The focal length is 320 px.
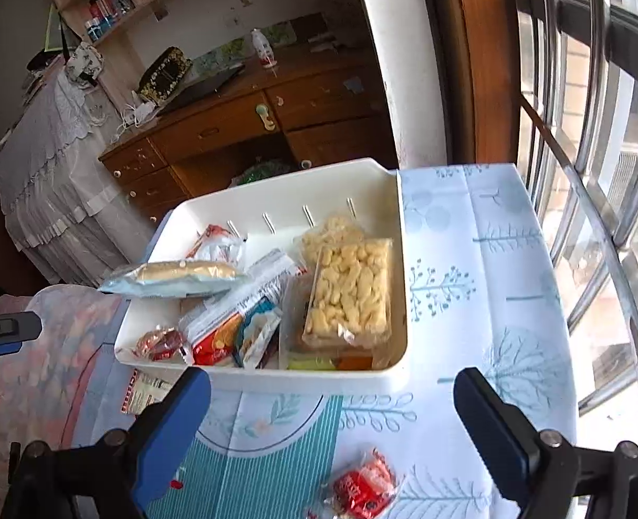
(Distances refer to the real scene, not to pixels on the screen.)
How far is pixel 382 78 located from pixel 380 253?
0.43 m

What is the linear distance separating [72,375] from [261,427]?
2.122ft

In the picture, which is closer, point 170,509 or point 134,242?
point 170,509

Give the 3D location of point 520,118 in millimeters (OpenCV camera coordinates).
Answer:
(358, -261, 457)

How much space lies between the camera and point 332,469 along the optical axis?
9.68 inches

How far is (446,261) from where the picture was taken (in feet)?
1.13

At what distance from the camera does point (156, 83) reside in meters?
1.14

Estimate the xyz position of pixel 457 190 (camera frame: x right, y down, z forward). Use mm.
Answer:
(188, -97, 406)

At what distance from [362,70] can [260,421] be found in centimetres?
80.7

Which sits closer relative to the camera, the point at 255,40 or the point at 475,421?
the point at 475,421

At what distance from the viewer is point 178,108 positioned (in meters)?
0.97

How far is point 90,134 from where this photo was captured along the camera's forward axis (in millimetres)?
1124

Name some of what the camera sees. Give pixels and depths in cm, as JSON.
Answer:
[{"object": "white tray", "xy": [399, 296], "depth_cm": 24.9}, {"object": "long bread packet", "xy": [179, 278], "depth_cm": 28.1}, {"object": "wooden desk", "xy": [247, 118], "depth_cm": 91.0}, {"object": "small red wrapped snack", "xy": [360, 491], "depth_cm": 20.1}, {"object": "yellow puffed-snack pack", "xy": [349, 286], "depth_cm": 25.0}]

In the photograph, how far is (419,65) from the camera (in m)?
0.52

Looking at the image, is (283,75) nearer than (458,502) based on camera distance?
No

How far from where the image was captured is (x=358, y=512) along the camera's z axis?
191 millimetres

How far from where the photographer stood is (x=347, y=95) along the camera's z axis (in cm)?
80.0

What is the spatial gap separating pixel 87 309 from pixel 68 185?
82.7 cm
